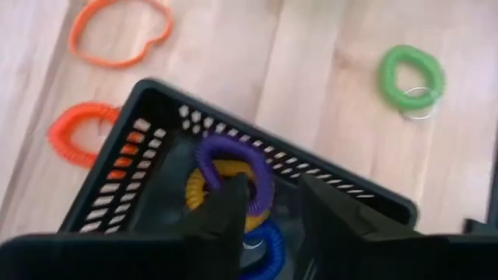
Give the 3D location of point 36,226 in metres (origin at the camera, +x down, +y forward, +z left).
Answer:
(0.052, 0.152, 0.131)

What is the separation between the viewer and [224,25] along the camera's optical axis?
17.5cm

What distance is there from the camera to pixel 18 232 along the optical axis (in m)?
0.151

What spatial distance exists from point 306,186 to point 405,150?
135 millimetres

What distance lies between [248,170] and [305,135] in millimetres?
57

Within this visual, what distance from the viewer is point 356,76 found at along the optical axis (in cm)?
18.7

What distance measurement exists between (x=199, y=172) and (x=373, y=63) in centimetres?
15.1

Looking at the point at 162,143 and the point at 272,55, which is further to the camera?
the point at 272,55

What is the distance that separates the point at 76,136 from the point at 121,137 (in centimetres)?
6.7

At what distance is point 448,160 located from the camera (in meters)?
0.193

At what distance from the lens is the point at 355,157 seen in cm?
18.3

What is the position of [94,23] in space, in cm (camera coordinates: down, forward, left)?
(-7.8, 16.4, 10.3)

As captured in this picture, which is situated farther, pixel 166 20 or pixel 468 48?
pixel 468 48

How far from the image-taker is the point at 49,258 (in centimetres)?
3.5

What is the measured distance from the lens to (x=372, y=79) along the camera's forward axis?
18.8 cm

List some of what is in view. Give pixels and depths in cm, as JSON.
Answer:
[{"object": "black basket", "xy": [272, 148], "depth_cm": 13.3}]

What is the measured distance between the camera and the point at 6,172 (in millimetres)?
152
